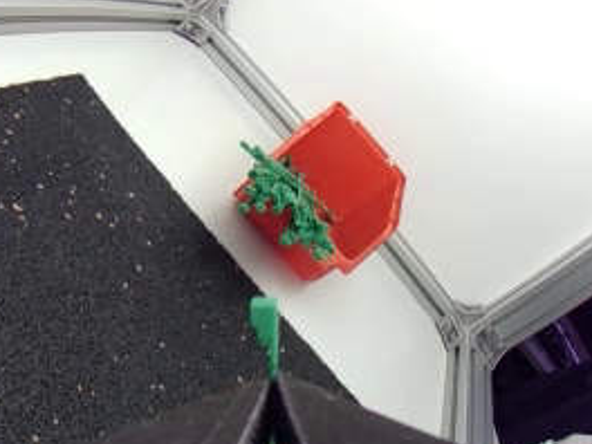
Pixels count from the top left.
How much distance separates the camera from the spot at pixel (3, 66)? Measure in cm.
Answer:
The spot at pixel (3, 66) sits about 40.2 cm away.
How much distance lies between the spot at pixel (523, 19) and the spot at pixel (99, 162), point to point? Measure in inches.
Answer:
24.5 in or so.
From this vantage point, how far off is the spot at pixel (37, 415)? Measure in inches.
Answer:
Estimated at 9.4 in.
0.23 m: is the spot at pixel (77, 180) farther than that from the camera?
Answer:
Yes
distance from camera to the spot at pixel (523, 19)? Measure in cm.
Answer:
Depth: 66.7 cm.
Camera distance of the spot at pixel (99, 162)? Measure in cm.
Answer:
Looks like 41.1 cm.
